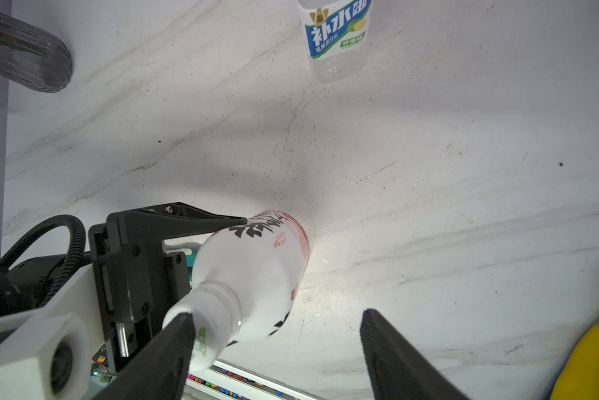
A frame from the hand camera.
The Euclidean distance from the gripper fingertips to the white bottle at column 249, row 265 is four centimetres.
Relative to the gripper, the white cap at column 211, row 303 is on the left.
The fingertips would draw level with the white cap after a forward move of one centimetre.
